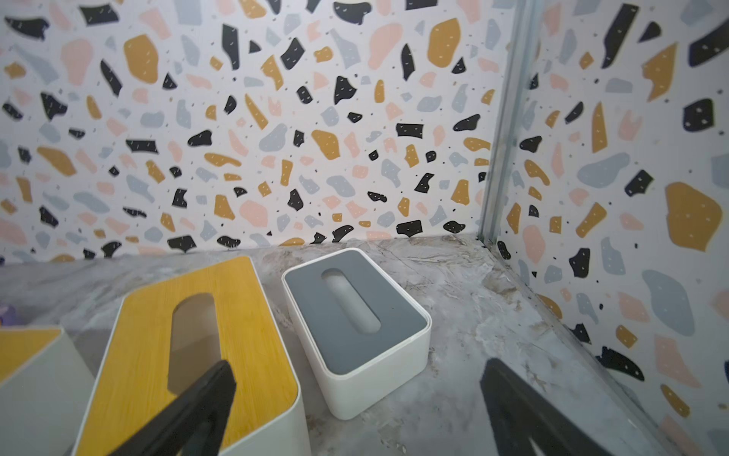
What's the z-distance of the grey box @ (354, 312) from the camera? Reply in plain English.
Roughly 29.2 centimetres.
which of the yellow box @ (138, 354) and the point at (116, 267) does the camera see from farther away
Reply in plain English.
The point at (116, 267) is farther.
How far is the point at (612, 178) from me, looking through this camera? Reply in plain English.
About 31.1 centimetres from the camera.
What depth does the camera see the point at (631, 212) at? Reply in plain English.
Maybe 29.1 centimetres.
